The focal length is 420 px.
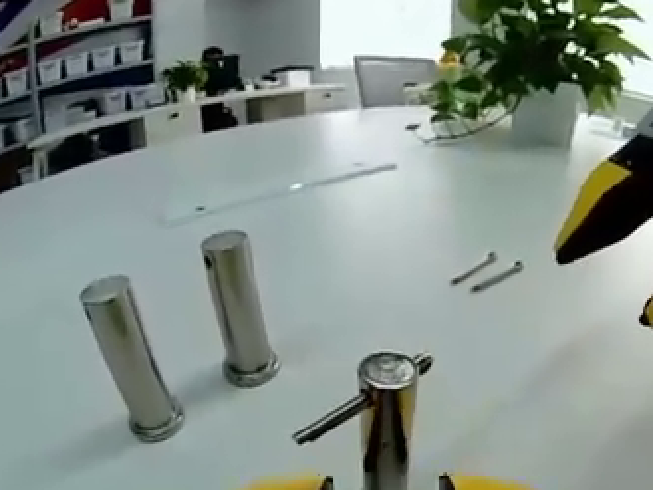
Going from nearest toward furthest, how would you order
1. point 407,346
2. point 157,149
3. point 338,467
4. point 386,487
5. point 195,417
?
1. point 386,487
2. point 338,467
3. point 195,417
4. point 407,346
5. point 157,149

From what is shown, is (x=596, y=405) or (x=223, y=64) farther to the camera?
(x=223, y=64)

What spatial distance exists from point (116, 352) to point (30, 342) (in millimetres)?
142

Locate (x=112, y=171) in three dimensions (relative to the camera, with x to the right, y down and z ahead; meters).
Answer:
(-0.387, -0.139, 0.679)

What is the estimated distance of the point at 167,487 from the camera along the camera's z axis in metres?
0.127

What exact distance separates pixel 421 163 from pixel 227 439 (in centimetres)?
47.0

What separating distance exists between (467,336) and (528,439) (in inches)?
2.79

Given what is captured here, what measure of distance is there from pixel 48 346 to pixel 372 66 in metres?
1.665

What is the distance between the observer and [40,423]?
0.502ft

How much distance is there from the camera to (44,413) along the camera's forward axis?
159mm

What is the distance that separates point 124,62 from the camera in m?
4.400

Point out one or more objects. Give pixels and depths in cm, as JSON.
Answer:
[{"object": "cotter pin", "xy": [342, 411], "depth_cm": 8.8}]

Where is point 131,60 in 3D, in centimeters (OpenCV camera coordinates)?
(-243.9, -231.6, 445.3)

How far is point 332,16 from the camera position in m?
3.931

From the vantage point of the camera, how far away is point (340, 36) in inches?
153.77

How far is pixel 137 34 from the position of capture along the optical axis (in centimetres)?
444.6

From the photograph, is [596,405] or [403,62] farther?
[403,62]

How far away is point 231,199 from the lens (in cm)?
43.1
